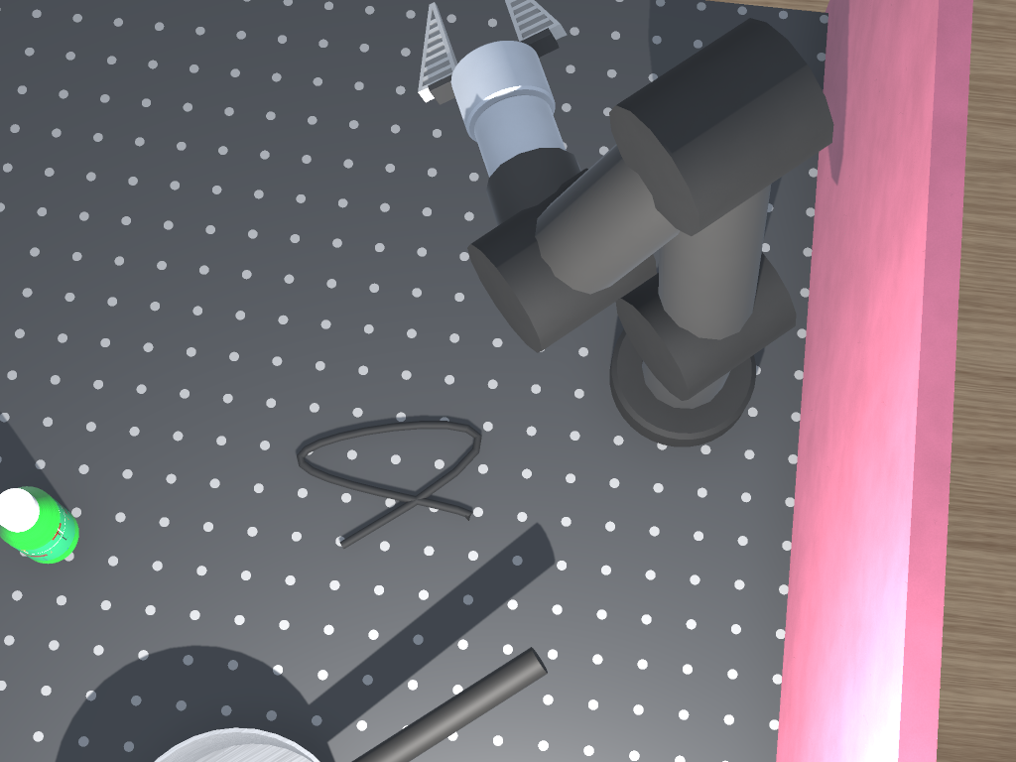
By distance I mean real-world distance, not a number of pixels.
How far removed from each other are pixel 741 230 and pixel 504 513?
1.366 feet

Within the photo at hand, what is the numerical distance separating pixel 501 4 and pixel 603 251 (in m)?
0.483

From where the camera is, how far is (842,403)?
1263 mm

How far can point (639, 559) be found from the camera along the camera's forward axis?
56.40 inches

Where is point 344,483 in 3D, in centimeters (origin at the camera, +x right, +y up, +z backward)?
(-12.8, -8.0, -143.9)

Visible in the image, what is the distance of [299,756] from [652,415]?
37.4cm

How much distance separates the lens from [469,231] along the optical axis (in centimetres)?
149.9

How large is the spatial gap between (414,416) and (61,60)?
1.400 feet

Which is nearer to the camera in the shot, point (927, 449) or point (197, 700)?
point (927, 449)

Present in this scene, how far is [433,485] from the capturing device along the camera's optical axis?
1.439m

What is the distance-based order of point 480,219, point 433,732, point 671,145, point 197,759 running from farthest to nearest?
point 480,219, point 197,759, point 433,732, point 671,145

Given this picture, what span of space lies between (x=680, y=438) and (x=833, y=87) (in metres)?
0.310

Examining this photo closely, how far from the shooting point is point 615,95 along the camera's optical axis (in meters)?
1.531

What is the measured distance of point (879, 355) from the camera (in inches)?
45.02

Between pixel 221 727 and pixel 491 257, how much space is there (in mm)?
453

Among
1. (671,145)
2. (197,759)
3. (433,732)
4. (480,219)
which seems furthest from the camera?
(480,219)

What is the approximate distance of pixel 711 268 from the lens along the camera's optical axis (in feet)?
3.752

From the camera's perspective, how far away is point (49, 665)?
1.408 meters

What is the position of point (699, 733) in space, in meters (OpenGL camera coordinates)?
(0.146, -0.268, -1.399)

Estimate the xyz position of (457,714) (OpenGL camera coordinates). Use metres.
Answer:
(-0.035, -0.234, -1.290)

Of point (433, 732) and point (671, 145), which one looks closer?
point (671, 145)

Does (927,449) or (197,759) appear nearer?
(927,449)

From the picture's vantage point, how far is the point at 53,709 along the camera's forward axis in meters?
1.399
